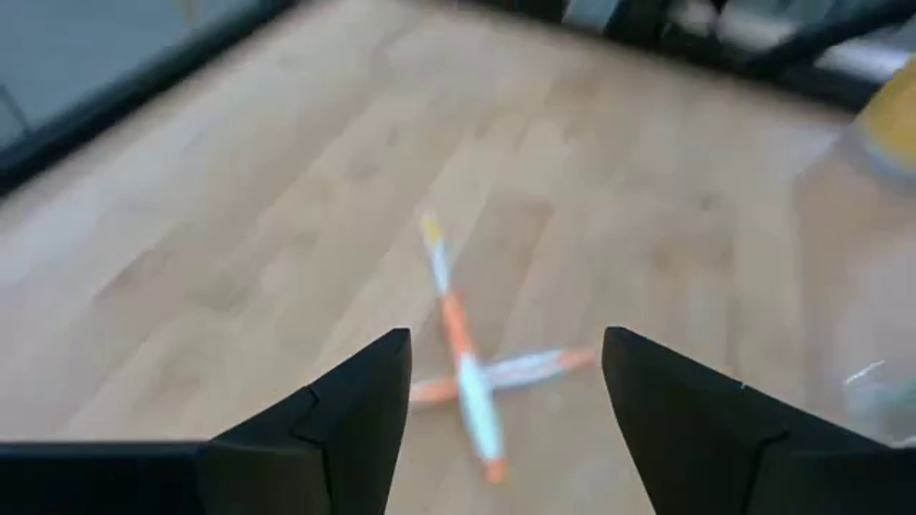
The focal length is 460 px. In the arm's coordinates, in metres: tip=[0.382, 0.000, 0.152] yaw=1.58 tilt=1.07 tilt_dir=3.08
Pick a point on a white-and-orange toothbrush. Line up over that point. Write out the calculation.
White-and-orange toothbrush: at (530, 369)
Where the gripper would land: (442, 506)
Error right in the image: about 0.050 m
Error up in the image: about 0.075 m
Image right, in the arm's axes = (cos(yaw), sin(yaw)) = (cos(1.58), sin(1.58)) = (-0.009, 1.000)
Image up, in the arm's axes = (-sin(yaw), cos(yaw)) = (-1.000, -0.009)
Move = error right * image right + error up * image up = 0.050 * (-0.009, 1.000) + 0.075 * (-1.000, -0.009) = (-0.075, 0.049) m
New position = tip + move = (0.382, 0.000) + (-0.075, 0.049) = (0.307, 0.049) m
Distance to move = sqrt((-0.075)^2 + 0.049^2) = 0.090 m
Lined up already (within 0.02 m)? 0.090 >= 0.02, so no
